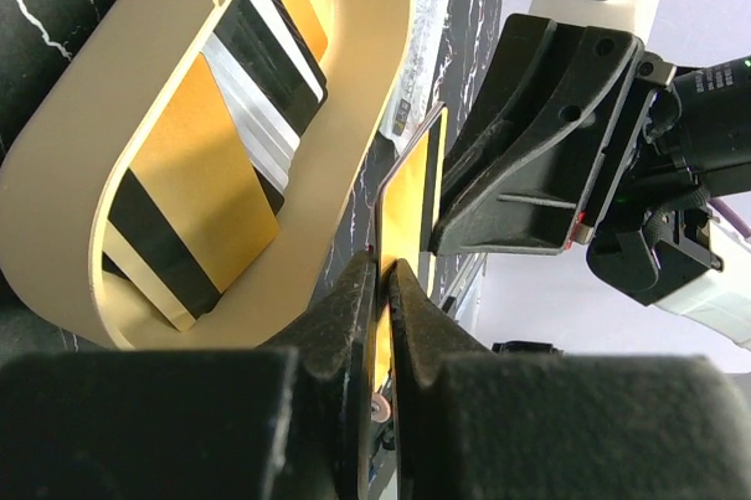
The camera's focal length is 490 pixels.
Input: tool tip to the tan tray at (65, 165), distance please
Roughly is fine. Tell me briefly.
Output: 3 inches.
